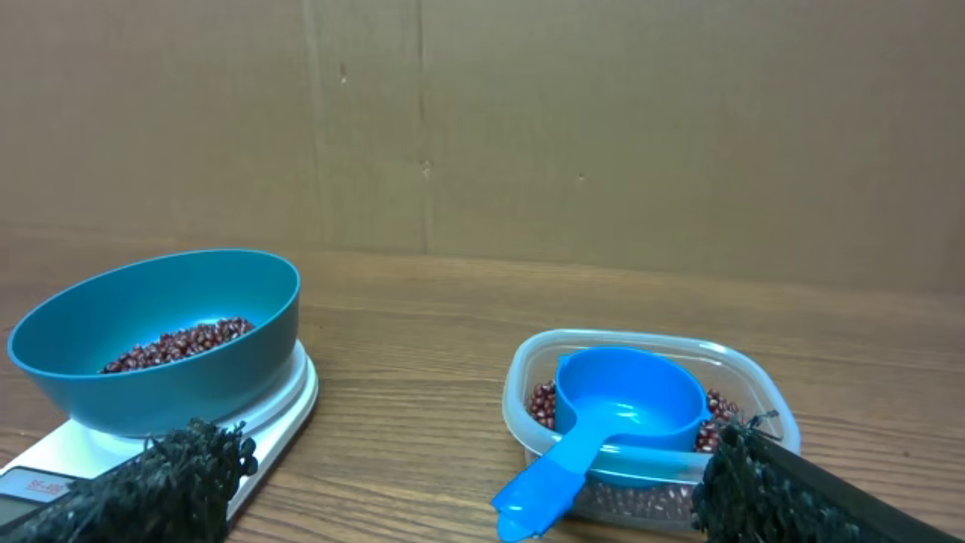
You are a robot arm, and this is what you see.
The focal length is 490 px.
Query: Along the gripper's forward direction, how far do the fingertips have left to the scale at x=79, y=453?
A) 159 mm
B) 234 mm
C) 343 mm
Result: A) 159 mm
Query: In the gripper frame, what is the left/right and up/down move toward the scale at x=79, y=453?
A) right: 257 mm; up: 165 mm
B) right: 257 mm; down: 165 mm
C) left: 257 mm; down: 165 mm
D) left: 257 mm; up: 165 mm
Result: C) left: 257 mm; down: 165 mm
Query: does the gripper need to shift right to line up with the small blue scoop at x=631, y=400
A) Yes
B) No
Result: A) Yes
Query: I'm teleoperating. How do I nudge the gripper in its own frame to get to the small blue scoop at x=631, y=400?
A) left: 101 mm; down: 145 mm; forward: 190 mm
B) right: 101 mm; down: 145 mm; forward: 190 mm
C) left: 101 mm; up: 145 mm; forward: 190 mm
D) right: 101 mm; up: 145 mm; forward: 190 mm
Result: B) right: 101 mm; down: 145 mm; forward: 190 mm
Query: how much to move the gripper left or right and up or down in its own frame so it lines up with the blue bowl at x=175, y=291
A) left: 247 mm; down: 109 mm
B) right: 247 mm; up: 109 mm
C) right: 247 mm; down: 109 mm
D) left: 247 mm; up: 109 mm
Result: A) left: 247 mm; down: 109 mm
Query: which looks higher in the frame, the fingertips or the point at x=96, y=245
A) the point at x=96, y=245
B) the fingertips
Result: A) the point at x=96, y=245
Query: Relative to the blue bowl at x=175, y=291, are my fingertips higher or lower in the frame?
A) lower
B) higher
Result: A) lower
